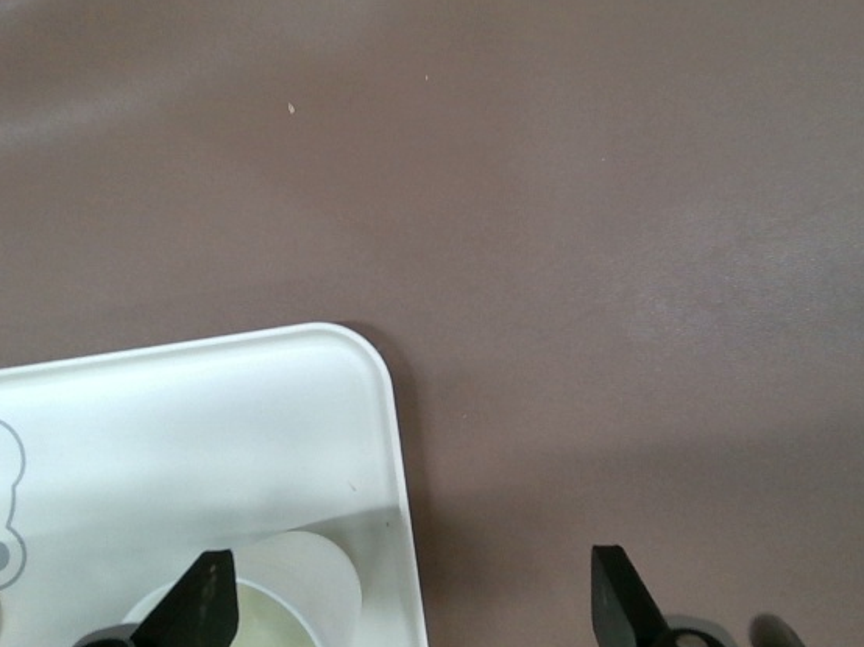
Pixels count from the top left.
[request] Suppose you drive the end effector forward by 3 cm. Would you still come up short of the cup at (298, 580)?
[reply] Yes
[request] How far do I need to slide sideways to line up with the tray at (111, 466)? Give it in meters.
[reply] Just about 0.148 m to the left.
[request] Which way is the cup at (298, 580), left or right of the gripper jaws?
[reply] The answer is left.
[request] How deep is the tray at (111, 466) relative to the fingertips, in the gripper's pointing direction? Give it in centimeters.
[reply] That'd be 11.8 cm.
